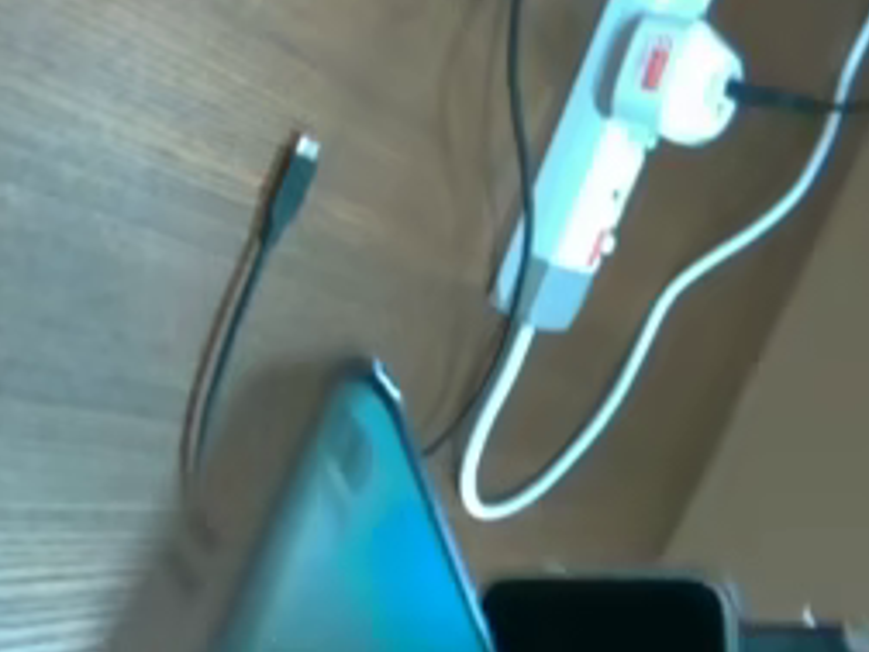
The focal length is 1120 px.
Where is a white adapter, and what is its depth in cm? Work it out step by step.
Location: (656, 70)
Edges: (570, 89), (701, 142)
Span in pixels = sqrt((701 - 570)**2 + (142 - 89)**2) = 141 px
Physical span ~ 6.3 cm
Depth = focal length * physical span / span in pixels = 1120 * 6.3 / 141 = 50.0 cm
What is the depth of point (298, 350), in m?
0.442
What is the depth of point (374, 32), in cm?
39.9
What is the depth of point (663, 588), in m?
0.179
